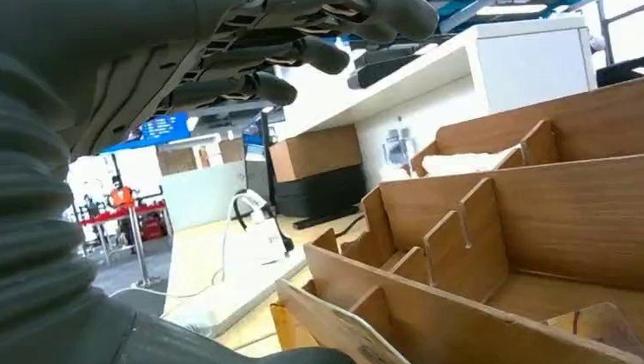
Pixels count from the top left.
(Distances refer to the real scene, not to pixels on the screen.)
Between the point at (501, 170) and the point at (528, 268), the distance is 0.047 m.
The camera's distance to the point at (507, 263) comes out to 0.175 m.
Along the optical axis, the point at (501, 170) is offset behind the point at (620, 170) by 0.040 m.
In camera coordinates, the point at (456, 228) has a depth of 0.162 m.
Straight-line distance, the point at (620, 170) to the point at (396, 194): 0.127 m.
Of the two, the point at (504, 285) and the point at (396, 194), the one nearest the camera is the point at (504, 285).
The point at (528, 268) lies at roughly 0.166 m from the camera.
